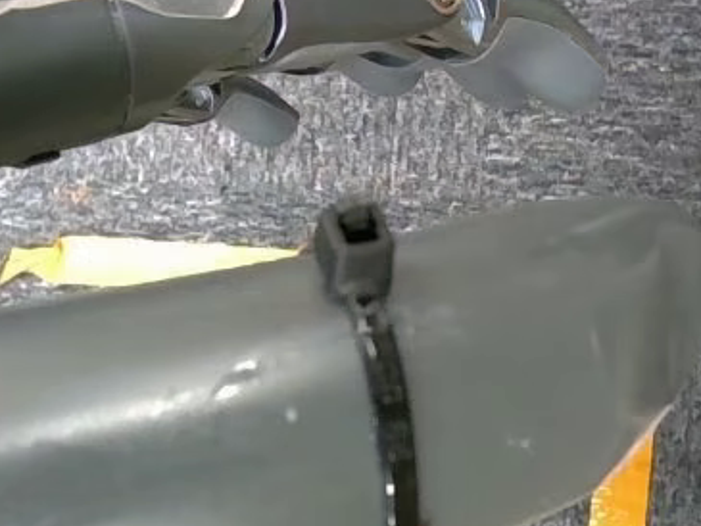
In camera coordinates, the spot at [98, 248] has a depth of 681 millimeters.
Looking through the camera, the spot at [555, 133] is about 586 millimeters away.
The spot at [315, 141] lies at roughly 632 millimeters from the camera.
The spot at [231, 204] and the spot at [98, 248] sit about 120 millimeters from each other.
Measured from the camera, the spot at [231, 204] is 652 millimeters away.
